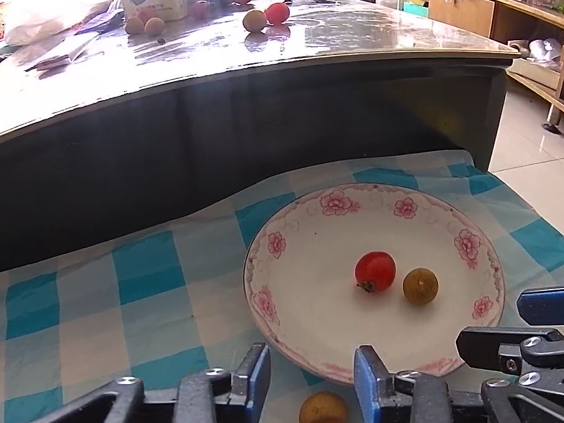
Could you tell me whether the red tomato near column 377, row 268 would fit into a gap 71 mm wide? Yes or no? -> yes
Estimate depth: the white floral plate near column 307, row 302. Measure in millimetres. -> around 285 mm
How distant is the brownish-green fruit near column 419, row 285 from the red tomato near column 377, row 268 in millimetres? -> around 32 mm
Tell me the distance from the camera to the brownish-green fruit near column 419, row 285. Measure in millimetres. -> around 270 mm
